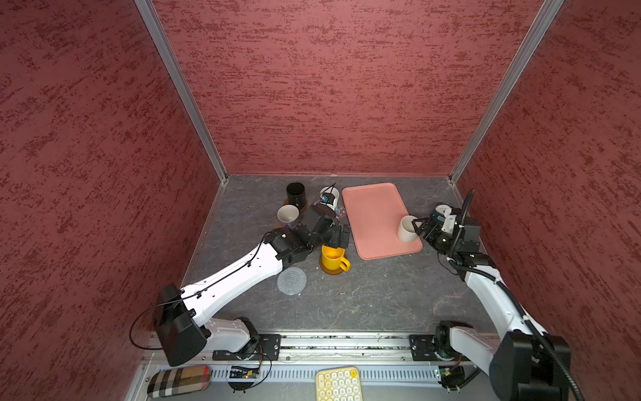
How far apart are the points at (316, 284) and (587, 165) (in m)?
0.866
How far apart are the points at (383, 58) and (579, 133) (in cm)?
59.8
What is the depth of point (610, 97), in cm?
57.7
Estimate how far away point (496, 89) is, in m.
0.918
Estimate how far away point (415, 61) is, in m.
0.835
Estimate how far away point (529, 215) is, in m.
0.806
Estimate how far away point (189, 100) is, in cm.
93.6
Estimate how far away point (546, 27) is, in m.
0.742
